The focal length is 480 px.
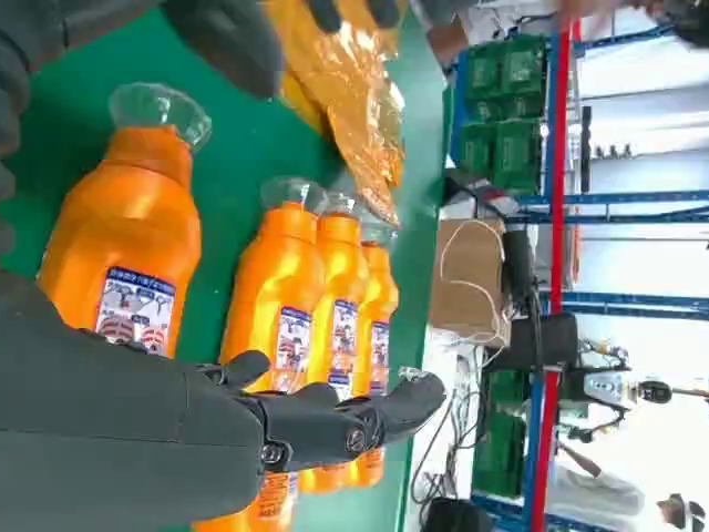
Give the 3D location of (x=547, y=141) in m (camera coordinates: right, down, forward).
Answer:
(1.070, -0.692, 2.697)

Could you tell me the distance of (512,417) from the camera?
100.04 inches

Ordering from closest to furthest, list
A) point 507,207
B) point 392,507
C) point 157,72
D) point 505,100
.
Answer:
point 157,72 < point 392,507 < point 507,207 < point 505,100

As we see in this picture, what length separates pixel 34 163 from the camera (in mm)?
254

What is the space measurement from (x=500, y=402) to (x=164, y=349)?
253.3cm

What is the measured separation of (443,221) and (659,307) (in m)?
1.951

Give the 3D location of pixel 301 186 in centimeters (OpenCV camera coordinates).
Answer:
(-4.8, -7.2, 43.5)

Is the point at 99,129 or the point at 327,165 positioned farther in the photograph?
the point at 327,165

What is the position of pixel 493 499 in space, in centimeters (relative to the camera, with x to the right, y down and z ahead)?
(72.6, 122.2, 251.5)

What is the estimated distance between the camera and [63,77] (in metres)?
0.269

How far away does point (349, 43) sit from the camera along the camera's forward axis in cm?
58.5

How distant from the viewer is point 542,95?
2720 mm

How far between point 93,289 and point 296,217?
20.6cm

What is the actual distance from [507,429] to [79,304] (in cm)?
260.7

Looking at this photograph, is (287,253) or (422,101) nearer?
(287,253)

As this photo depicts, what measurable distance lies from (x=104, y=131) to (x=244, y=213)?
0.147 metres

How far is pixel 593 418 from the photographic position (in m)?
4.079

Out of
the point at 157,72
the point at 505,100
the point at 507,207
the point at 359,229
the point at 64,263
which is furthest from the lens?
the point at 505,100

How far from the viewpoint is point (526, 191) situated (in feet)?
8.650

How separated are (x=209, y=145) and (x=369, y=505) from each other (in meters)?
0.554

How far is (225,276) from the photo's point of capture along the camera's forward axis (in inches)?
15.83

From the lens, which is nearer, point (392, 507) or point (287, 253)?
point (287, 253)

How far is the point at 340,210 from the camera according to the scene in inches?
19.69
